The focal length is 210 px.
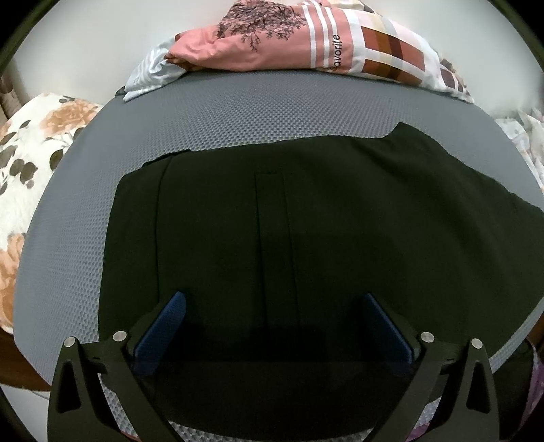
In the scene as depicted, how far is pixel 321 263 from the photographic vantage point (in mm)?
110

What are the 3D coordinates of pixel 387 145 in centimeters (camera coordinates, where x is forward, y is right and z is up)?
(15.9, 10.4, 7.8)

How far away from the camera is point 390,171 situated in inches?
5.68

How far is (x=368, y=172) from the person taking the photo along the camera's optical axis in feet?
0.464

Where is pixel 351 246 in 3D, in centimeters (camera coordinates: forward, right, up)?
(11.5, 4.6, -0.9)

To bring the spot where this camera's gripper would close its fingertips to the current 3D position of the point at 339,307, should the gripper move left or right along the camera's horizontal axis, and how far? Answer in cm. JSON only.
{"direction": "right", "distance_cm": 3.5}

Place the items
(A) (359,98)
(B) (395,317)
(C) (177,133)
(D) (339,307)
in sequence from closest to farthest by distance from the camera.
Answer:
(B) (395,317), (D) (339,307), (C) (177,133), (A) (359,98)

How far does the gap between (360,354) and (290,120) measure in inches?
8.98

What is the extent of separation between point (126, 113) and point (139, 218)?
0.318 m

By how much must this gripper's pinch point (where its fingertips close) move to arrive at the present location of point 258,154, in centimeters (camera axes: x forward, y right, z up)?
(1.2, -1.0, 9.0)

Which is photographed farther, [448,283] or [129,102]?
[129,102]

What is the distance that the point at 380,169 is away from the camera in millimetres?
145

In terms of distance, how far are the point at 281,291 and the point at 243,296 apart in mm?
19

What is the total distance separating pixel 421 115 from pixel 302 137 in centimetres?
23.4

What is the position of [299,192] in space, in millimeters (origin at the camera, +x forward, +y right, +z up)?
(129, 17, 24)

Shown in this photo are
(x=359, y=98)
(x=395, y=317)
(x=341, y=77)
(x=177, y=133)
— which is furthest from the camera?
(x=341, y=77)

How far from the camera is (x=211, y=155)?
0.141 meters

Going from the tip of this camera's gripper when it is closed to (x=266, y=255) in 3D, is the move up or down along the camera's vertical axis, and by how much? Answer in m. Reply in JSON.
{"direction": "up", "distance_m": 0.022}

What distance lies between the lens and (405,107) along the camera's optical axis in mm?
245

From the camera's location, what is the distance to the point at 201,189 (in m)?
0.126

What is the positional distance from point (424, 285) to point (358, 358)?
0.063 metres

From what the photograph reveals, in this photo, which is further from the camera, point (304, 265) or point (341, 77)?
point (341, 77)

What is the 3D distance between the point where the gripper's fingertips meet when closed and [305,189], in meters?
0.065

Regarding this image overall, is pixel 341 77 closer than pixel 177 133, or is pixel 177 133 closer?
pixel 177 133

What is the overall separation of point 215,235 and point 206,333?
0.174 feet

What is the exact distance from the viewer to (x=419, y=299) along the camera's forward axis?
10.0 centimetres

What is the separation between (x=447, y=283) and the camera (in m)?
0.103
